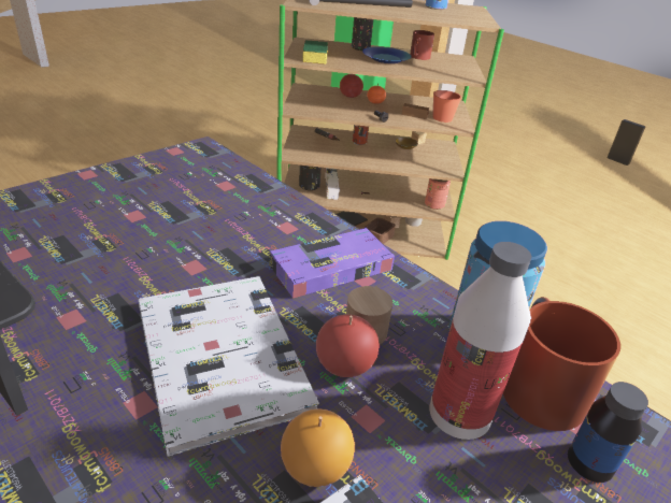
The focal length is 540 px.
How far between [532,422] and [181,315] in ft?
1.260

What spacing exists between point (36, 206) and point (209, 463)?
503 mm

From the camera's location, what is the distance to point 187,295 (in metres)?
0.633

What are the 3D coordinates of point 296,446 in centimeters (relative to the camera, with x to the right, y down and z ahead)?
(-3.1, 15.6, 43.8)

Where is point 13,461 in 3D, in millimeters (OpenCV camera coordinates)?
(-269, 176, 463)

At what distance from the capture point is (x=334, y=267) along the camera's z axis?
678 mm

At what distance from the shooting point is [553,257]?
2007 millimetres

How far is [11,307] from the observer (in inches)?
23.49

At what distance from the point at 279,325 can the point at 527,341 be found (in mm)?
261

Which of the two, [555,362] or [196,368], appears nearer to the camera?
[555,362]

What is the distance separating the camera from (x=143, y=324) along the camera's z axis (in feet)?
1.937

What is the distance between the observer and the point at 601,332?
0.529 metres

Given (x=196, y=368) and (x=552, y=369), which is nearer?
(x=552, y=369)

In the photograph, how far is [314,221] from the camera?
80.4 centimetres

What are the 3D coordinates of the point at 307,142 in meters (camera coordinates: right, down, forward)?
(-0.098, -0.380, 1.896)

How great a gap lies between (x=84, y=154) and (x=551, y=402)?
7.678ft

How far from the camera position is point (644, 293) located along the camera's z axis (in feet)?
6.120

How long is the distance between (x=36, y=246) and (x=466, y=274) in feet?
1.765

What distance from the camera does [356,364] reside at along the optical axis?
532 mm
